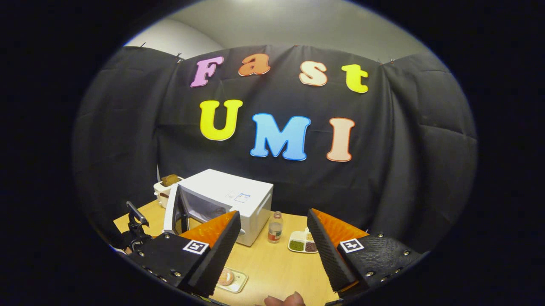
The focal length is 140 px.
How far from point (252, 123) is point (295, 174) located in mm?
423

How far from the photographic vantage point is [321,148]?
2.390ft

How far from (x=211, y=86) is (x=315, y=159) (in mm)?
879

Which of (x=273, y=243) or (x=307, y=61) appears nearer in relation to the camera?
(x=273, y=243)

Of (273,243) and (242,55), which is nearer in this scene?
(273,243)

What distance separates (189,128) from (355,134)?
3.623 feet

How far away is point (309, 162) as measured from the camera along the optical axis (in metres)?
0.746

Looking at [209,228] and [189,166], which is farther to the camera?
[189,166]

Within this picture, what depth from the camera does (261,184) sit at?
61.7cm

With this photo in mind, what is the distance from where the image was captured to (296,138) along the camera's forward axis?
2.417 feet

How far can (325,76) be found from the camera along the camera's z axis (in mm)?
668

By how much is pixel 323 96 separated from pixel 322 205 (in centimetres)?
75.3

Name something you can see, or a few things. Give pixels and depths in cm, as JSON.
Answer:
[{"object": "bottle", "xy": [275, 227], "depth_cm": 48.3}, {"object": "divided dish", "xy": [303, 243], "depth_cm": 47.9}]

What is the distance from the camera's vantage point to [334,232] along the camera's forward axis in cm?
8.8

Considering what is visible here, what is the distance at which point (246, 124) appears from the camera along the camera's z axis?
2.525 feet

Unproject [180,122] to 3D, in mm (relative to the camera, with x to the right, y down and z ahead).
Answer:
(-708, -290, 834)

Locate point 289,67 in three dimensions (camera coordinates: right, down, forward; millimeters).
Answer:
(99, -631, 683)

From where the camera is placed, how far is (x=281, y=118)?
73.8cm
